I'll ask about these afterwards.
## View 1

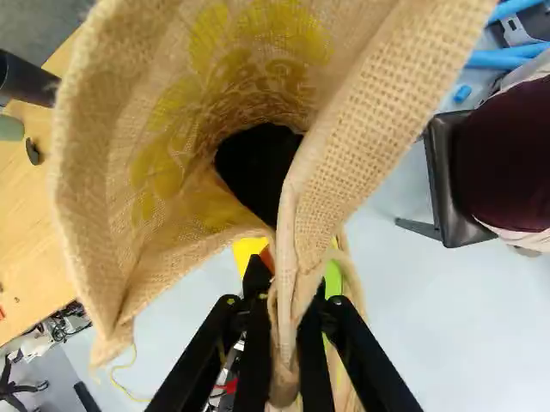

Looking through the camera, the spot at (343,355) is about 110 mm away.
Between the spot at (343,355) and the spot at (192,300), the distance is 1423 mm.
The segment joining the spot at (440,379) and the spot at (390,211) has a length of 1039 mm.
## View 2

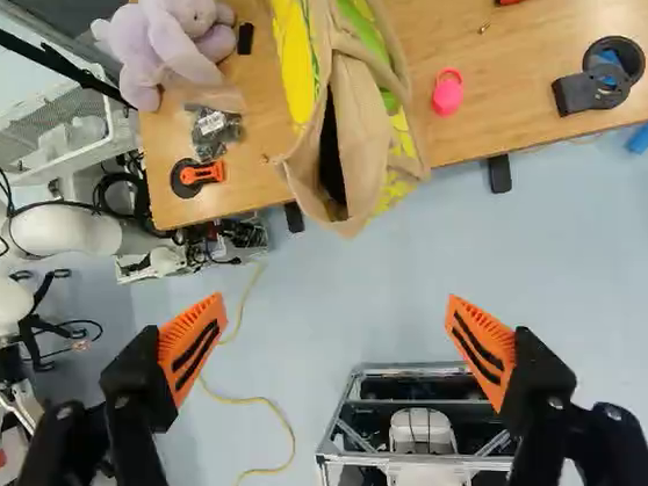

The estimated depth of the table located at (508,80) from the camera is 462 mm.
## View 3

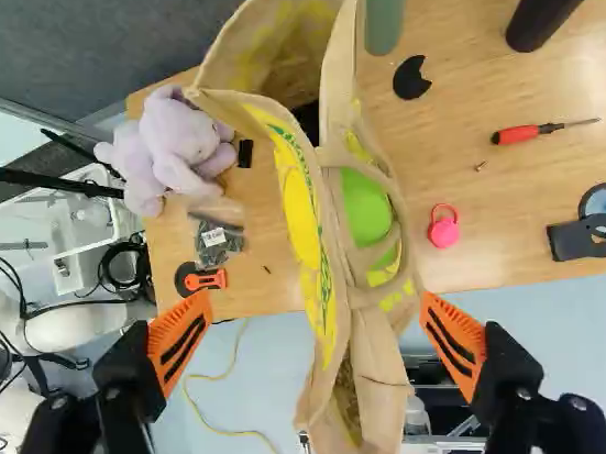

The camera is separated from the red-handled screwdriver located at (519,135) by 434 mm.
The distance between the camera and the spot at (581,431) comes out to 79 mm.
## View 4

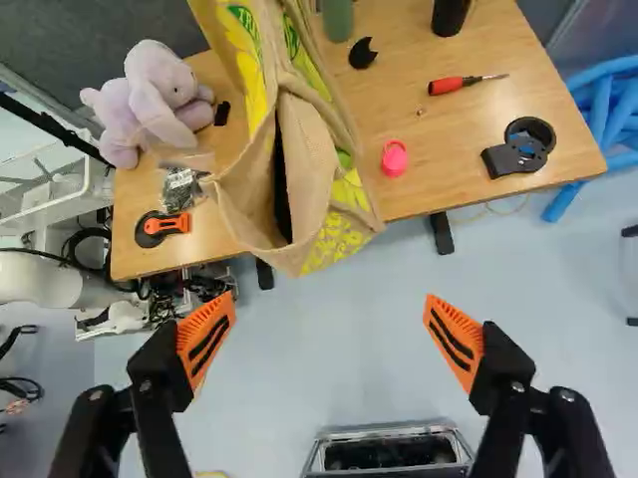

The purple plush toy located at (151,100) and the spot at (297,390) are 1153 mm apart.
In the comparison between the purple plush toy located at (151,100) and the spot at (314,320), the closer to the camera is the purple plush toy located at (151,100).
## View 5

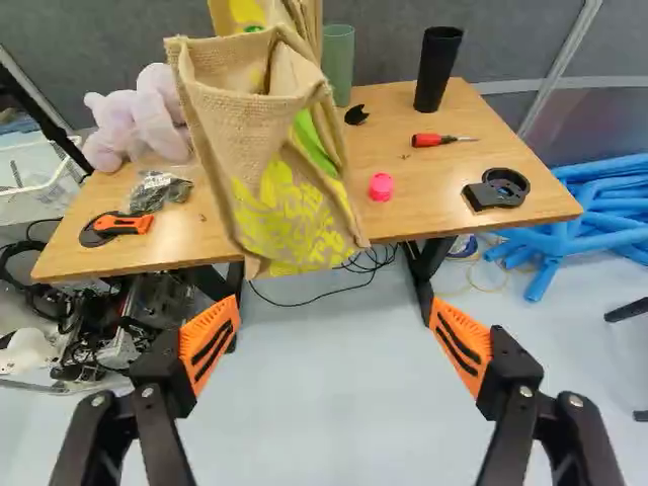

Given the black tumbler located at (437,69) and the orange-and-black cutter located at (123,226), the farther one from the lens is the black tumbler.
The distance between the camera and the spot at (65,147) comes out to 580 mm.
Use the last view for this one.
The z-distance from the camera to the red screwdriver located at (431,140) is 571 mm.
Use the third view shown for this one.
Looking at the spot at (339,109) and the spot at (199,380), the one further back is the spot at (199,380).
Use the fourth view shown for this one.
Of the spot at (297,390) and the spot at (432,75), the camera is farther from the spot at (297,390).
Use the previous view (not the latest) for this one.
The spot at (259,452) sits 1058 mm from the camera.
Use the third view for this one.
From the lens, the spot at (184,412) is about 1509 mm away.
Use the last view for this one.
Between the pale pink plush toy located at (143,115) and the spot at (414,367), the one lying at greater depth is the spot at (414,367).
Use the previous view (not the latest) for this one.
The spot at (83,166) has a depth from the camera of 796 mm.
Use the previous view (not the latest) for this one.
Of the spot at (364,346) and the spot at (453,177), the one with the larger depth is the spot at (364,346).
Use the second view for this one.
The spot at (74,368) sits 1832 mm from the camera.
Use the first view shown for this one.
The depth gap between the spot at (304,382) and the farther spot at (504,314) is 993 mm.
